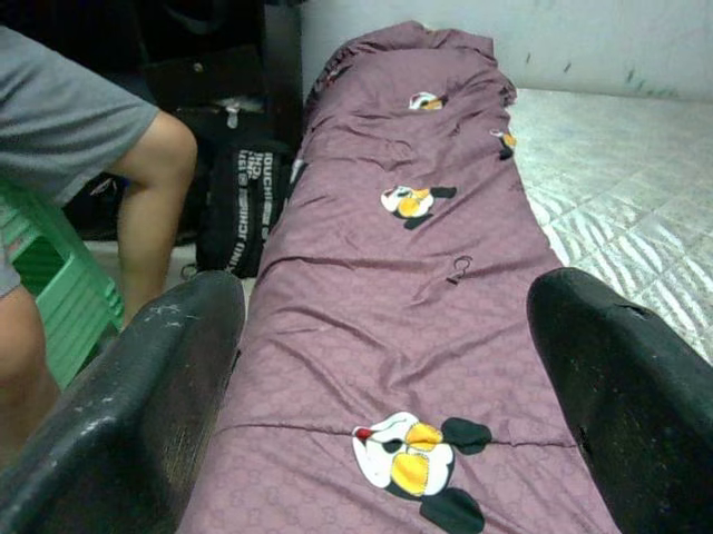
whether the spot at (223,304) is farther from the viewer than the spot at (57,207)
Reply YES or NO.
NO

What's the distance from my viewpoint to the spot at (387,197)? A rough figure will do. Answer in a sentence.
Its depth is about 804 mm.

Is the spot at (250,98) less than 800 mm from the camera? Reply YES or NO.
NO

